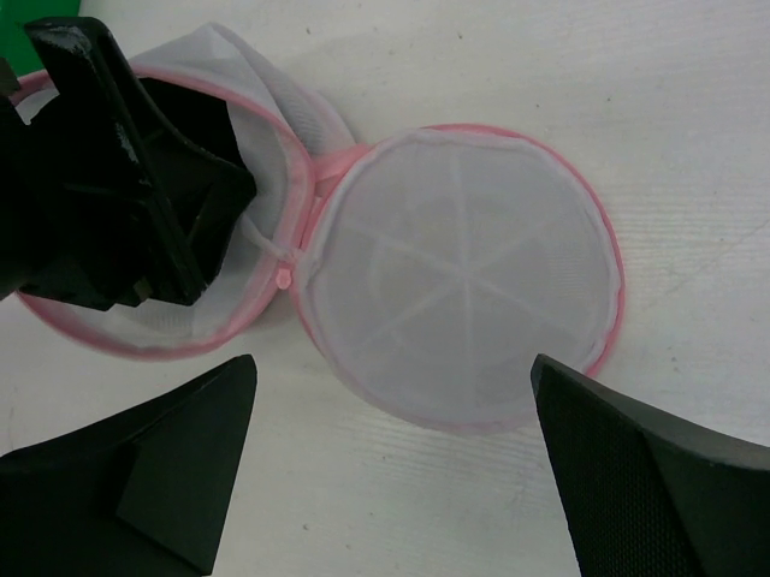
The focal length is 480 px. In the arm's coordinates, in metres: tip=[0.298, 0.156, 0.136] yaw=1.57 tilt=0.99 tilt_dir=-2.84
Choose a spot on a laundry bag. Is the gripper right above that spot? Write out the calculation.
Laundry bag: pixel (442, 255)
Where the gripper would land: (485, 338)
Offset right in the image ≈ -0.024 m
Offset up in the image ≈ 0.048 m
Image right, in the arm's axes = (cos(yaw), sin(yaw)) = (cos(1.57), sin(1.57)) = (0.001, 1.000)
Image up, in the arm's axes = (-sin(yaw), cos(yaw)) = (-1.000, 0.001)
Move = offset right × image right + offset up × image up = -0.024 × (0.001, 1.000) + 0.048 × (-1.000, 0.001) = (-0.048, -0.024) m
Target = tip + move = (0.298, 0.156) + (-0.048, -0.024) = (0.250, 0.132) m
Length of the move = √((-0.048)² + (-0.024)²) = 0.054 m
Lined up (within 0.02 m)? 0.054 ≥ 0.02, so no
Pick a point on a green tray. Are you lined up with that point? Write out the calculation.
Green tray: pixel (25, 59)
Where the gripper would land: (485, 338)
Offset right in the image ≈ -0.358 m
Offset up in the image ≈ 0.219 m
Image right, in the arm's axes = (cos(yaw), sin(yaw)) = (cos(1.57), sin(1.57)) = (0.001, 1.000)
Image up, in the arm's axes = (-sin(yaw), cos(yaw)) = (-1.000, 0.001)
Move = offset right × image right + offset up × image up = -0.358 × (0.001, 1.000) + 0.219 × (-1.000, 0.001) = (-0.219, -0.358) m
Target = tip + move = (0.298, 0.156) + (-0.219, -0.358) = (0.079, -0.202) m
Length of the move = √((-0.219)² + (-0.358)²) = 0.420 m
Lined up (within 0.02 m)? 0.420 ≥ 0.02, so no
